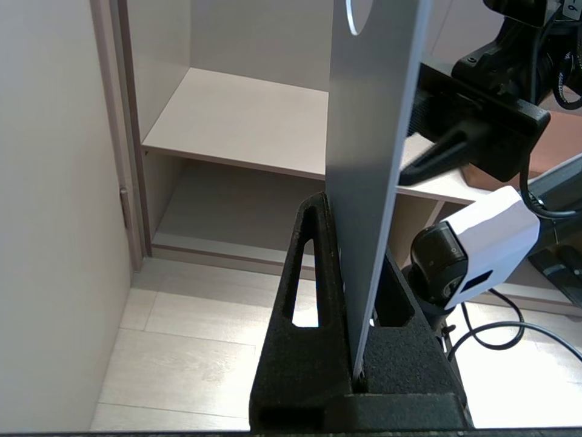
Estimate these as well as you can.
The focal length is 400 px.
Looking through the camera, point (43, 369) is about 598 mm away.
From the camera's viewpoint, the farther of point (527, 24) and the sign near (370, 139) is point (527, 24).
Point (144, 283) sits 1093 mm from the camera.
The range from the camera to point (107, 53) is 718 mm.
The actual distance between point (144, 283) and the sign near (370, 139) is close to 1119 mm.
